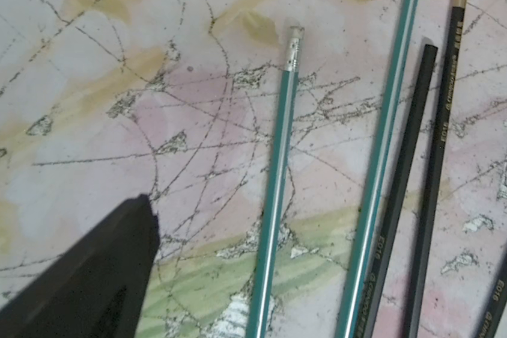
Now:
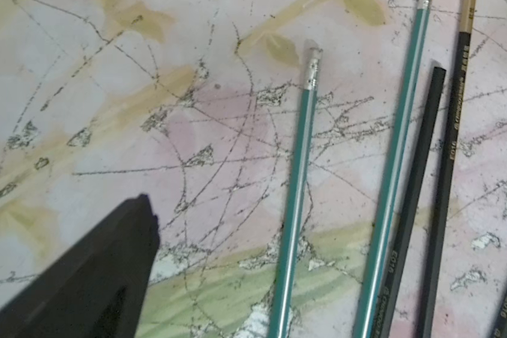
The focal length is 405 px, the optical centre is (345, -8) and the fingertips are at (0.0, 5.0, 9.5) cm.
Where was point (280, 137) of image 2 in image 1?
[259, 121]
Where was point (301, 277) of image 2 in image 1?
[282, 265]
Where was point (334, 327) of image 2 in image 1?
[318, 315]
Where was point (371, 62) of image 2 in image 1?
[357, 40]
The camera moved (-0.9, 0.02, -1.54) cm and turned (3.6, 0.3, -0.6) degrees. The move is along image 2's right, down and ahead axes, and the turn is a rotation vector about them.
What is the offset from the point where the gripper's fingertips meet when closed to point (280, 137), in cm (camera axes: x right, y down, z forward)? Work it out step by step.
Match in image 1: (259, 121)
Lens distortion: small
Without the rotation = (259, 121) rotated by (-3.6, -0.3, 0.6) degrees = (253, 149)
Parallax in x = 253 − 280 = -27 px
Pixels from centre = 253 − 345 = -92 px
Depth = (focal length × move right − pixels from centre × move ahead) / parallax = (405 × (-0.9) − (-92) × (-1.54)) / (-27) = (-364.5 − 141.68) / (-27) = -506.18 / (-27) = 18.7 cm
Right of the camera ≈ -3.0 cm
Down from the camera ≈ 6.3 cm
Offset = (right, down, depth) − fingertips = (-3.0, 6.3, 18.7) − (0.0, 5.0, 9.5) = (-3.0, 1.3, 9.2) cm
Is that point where the fingertips would close? no
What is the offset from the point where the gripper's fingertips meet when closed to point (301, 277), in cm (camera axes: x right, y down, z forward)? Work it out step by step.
Match in image 1: (282, 265)
Lens distortion: small
Without the rotation = (282, 265) rotated by (-3.6, -0.3, 0.6) degrees = (274, 303)
Parallax in x = 274 − 301 = -27 px
Pixels from centre = 274 − 345 = -71 px
Depth = (focal length × move right − pixels from centre × move ahead) / parallax = (405 × (-0.9) − (-71) × (-1.54)) / (-27) = (-364.5 − 109.34) / (-27) = -473.84 / (-27) = 17.5 cm
Right of the camera ≈ -1.9 cm
Down from the camera ≈ 11.6 cm
Offset = (right, down, depth) − fingertips = (-1.9, 11.6, 17.5) − (0.0, 5.0, 9.5) = (-1.9, 6.6, 8.0) cm
Is that point where the fingertips would close? no
